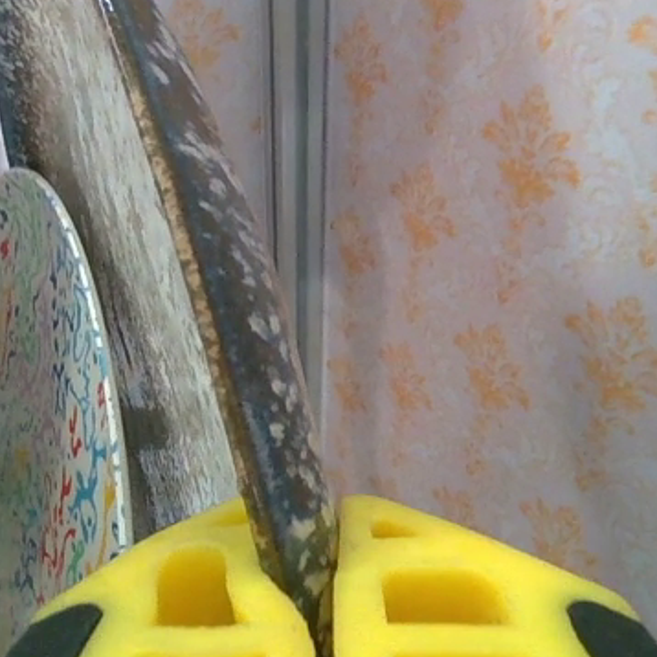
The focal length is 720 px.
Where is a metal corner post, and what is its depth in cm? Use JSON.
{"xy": [292, 257], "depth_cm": 51.1}
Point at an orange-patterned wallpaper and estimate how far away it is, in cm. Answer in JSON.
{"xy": [619, 167], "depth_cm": 26.4}
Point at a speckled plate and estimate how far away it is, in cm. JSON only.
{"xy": [32, 492], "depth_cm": 25.0}
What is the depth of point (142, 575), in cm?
6.8
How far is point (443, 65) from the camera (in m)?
0.346
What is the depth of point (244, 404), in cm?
6.7
